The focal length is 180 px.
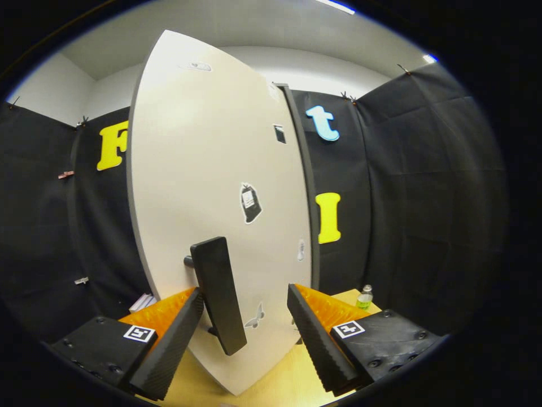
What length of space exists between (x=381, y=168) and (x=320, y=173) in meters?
0.390

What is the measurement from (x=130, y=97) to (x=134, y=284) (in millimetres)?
1286

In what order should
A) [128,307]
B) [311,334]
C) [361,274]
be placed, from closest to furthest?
[311,334] → [128,307] → [361,274]

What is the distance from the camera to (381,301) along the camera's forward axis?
2.869 ft

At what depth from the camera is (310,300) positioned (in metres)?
0.112

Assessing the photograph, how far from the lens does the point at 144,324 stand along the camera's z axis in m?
0.064

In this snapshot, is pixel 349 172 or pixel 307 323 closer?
pixel 307 323

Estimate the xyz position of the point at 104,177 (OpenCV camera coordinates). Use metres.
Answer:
(-0.840, -0.169, 0.657)

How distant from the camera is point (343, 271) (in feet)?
3.321

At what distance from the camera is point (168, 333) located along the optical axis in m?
0.063

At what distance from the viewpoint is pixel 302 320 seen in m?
0.097

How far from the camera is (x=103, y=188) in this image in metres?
0.656

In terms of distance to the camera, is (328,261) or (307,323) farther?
(328,261)

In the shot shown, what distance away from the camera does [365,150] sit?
3.304 ft

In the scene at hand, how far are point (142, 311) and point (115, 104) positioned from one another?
132.3 centimetres

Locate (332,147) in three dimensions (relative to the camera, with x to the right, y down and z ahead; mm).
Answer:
(352, -359, 959)

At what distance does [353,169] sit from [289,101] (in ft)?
2.432

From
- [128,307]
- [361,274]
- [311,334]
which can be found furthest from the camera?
[361,274]

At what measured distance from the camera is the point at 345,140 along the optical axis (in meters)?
0.974

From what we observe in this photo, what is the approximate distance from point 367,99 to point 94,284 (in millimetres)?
2075

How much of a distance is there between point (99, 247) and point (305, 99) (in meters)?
1.502

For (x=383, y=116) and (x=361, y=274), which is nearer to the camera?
(x=383, y=116)

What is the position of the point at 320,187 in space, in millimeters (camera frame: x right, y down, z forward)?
(264, -98, 956)
